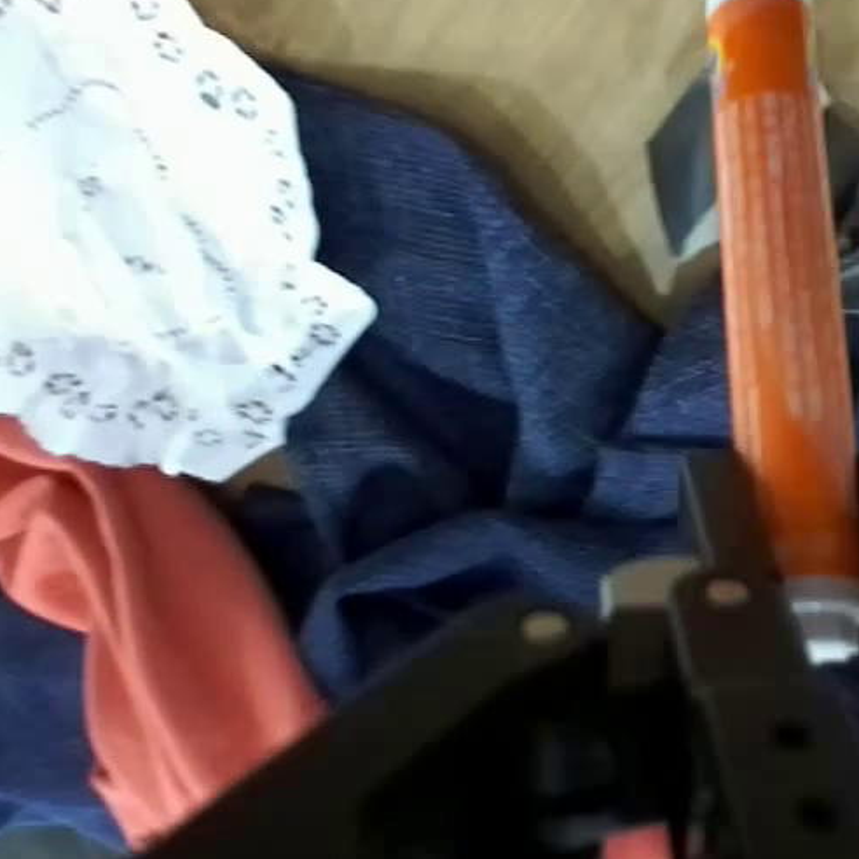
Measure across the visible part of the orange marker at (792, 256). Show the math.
Actual size ≈ 1.5 cm
Edges: (722, 263), (838, 253)
Apparent size = √((838 - 722)² + (263 - 253)²) = 116 px
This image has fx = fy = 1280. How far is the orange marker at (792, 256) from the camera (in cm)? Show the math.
Distance from the camera = focal length × actual size / apparent size = 1280 × 1.5 / 116 = 16.6 cm
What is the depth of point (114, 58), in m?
0.452
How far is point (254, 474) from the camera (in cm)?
54.9
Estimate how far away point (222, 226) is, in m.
0.468
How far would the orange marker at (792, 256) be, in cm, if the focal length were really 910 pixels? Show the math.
Distance from the camera = focal length × actual size / apparent size = 910 × 1.5 / 116 = 11.8 cm
